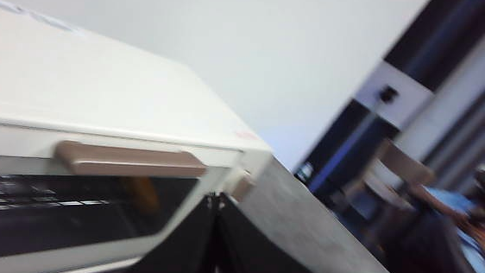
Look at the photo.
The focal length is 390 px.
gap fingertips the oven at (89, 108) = 0.20 metres.
